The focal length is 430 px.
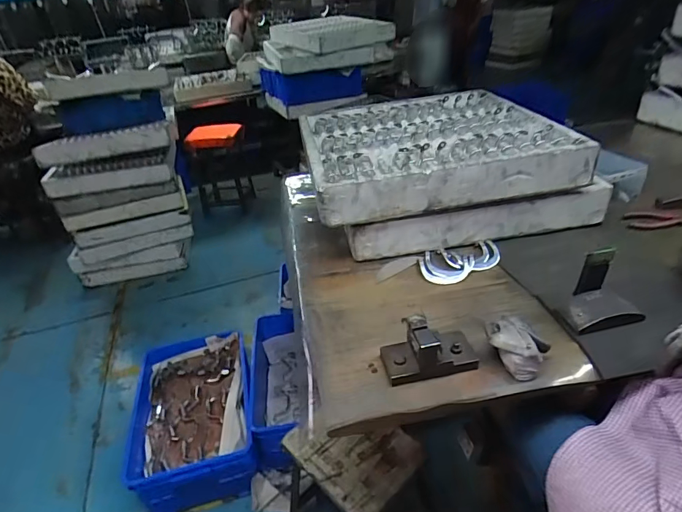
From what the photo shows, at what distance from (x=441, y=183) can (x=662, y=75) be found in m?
1.154

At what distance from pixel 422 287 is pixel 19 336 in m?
2.255

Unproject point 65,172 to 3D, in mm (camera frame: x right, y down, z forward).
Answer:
(-1291, -393, 2010)

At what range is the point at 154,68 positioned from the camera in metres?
2.266

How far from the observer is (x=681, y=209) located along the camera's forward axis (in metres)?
0.954

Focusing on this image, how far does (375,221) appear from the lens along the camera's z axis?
2.741ft

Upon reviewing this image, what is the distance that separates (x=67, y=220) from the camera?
6.819ft

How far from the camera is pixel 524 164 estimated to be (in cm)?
82.1

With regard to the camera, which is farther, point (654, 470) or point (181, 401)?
point (181, 401)

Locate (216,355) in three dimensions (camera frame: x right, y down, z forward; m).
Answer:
(-0.475, 0.379, 1.630)

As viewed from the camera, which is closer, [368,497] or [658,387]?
[658,387]

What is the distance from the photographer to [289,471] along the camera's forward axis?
136.9 centimetres

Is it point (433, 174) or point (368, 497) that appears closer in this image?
point (433, 174)

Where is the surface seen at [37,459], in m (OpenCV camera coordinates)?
(-1.111, 0.743, 1.565)

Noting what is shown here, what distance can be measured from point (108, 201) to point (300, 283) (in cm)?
170.1

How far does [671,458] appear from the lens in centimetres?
52.6

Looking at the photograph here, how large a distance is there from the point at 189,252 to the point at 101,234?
1.622ft

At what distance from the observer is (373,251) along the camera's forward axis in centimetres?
89.0

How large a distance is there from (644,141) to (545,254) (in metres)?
0.867

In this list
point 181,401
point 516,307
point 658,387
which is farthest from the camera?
point 181,401

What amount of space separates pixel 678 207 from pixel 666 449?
25.56 inches

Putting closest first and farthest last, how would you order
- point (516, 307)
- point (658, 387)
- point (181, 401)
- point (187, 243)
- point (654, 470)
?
point (654, 470)
point (658, 387)
point (516, 307)
point (181, 401)
point (187, 243)

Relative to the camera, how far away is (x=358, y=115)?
1.245m
